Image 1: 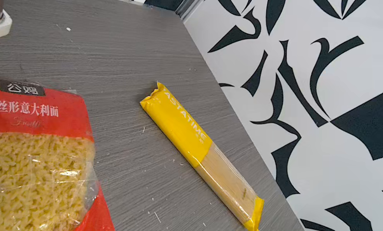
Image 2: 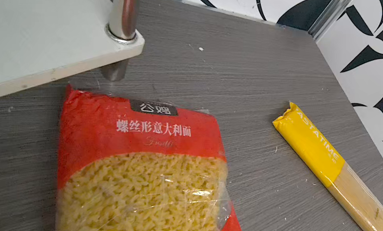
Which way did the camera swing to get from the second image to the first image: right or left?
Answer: Right.
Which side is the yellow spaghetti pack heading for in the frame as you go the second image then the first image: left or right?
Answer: Left.
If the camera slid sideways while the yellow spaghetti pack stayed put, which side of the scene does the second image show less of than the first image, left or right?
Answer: Right.
